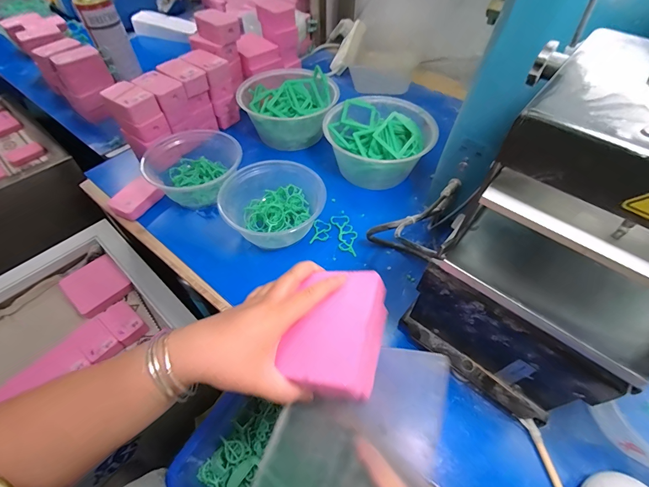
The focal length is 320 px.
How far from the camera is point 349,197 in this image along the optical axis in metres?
0.501

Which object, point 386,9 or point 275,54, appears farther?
point 386,9

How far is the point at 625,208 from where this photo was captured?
0.502 feet

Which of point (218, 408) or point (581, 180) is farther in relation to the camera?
point (218, 408)

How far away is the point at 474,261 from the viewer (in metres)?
0.246

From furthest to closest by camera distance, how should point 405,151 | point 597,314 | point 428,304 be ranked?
point 405,151, point 428,304, point 597,314

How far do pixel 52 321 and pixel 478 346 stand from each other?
71.5 cm

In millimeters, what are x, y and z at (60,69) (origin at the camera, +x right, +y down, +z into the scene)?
(-456, -300, 556)

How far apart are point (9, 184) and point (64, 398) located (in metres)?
0.604

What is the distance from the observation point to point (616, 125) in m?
0.147

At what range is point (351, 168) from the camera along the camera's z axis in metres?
0.488

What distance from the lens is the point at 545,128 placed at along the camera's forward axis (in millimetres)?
155

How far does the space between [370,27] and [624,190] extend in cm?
76.8

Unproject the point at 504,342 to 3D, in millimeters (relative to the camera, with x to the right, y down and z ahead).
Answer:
(151, 84, 271)

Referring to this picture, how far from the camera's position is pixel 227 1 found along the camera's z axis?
903 millimetres

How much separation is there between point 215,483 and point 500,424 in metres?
0.325

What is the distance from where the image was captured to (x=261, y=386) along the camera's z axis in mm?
259

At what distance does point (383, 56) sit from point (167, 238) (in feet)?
2.013

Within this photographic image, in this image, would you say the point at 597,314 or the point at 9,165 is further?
the point at 9,165

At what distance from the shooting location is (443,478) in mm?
282

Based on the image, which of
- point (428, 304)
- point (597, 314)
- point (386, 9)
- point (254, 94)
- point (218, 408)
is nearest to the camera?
point (597, 314)

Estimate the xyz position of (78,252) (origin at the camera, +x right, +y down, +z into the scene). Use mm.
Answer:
(-477, 18, 623)
